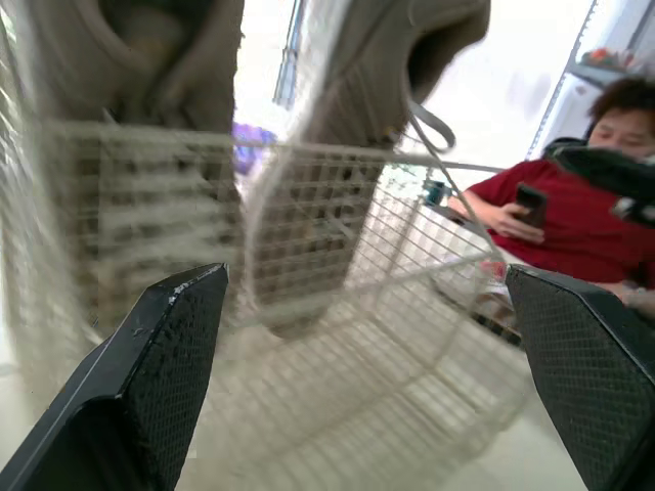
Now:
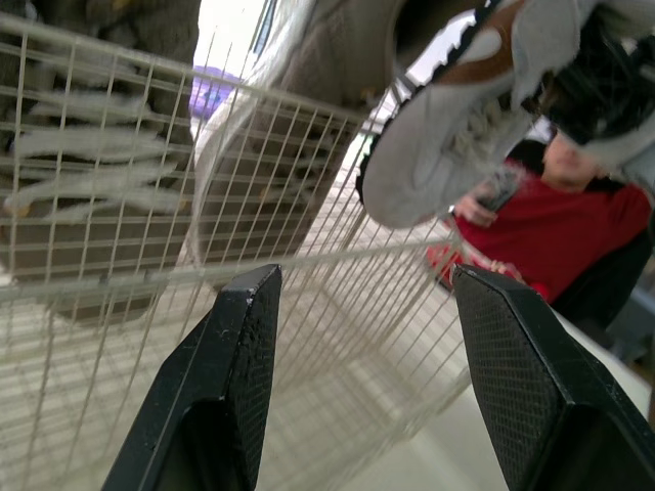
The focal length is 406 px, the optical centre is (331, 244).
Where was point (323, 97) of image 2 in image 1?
[349, 141]
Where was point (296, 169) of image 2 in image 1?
[332, 209]
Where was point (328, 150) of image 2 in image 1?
[359, 188]
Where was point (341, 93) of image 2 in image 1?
[365, 135]
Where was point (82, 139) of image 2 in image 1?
[151, 211]
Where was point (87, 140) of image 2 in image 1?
[155, 211]
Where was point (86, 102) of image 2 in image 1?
[152, 181]
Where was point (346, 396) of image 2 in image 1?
[408, 419]
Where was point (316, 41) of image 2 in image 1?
[336, 93]
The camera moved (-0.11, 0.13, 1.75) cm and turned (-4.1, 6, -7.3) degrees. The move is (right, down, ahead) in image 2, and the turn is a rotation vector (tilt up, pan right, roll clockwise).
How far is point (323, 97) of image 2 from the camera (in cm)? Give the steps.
Same point in image 1: (349, 141)
Lens distortion: small
Corrected for the turn = (349, 141) rotated by (4.1, -6, 7.3) degrees = (322, 110)
Parallax in y = 110 - 97 = 13 px
Pixels from centre = 110 - 244 = -134 px
Depth = (focal length * move down - pixels from centre * move ahead) / parallax = (406 * 0.13 - (-134) * 1.75) / 13 = (52.78 - (-234.5)) / 13 = 287.28 / 13 = 22.1 cm
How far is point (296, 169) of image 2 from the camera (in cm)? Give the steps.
Same point in image 1: (332, 209)
Lens distortion: small
Corrected for the turn = (332, 209) rotated by (4.1, -6, 7.3) degrees = (296, 177)
Parallax in y = 177 - 169 = 8 px, too small to triangulate
Depth by eye ≈ 25.0 cm
